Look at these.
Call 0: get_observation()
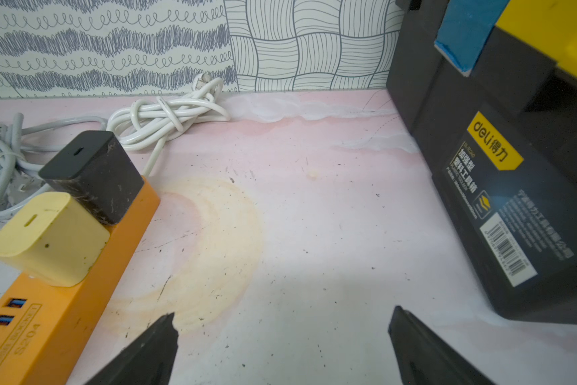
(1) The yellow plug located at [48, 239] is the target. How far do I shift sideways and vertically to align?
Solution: left: 13.8 cm; up: 0.8 cm
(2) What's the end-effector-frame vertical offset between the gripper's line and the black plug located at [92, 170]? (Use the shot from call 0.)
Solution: up: 3.4 cm
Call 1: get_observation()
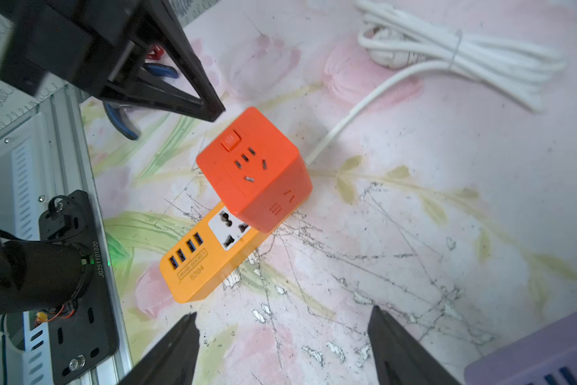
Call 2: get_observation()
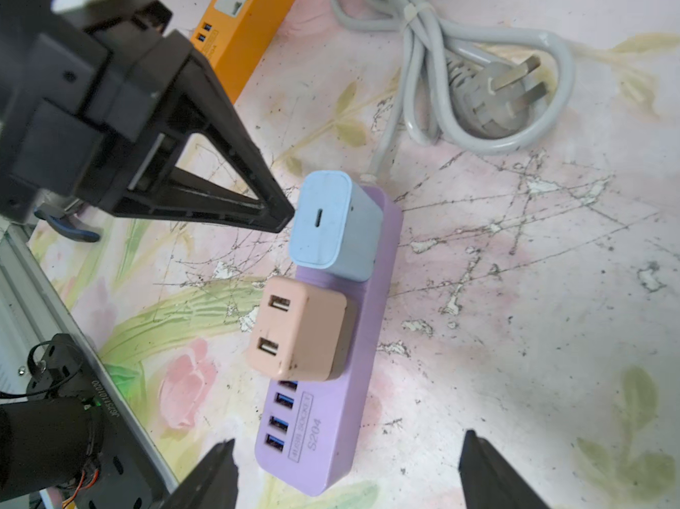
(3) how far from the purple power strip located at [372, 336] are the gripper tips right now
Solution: 10.7 cm
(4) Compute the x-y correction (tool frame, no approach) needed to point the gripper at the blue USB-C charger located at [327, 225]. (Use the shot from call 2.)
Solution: left: 0.9 cm; up: 3.5 cm
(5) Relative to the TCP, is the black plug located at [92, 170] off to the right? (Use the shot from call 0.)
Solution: no
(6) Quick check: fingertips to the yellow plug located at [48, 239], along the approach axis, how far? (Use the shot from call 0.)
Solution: 4.4 cm
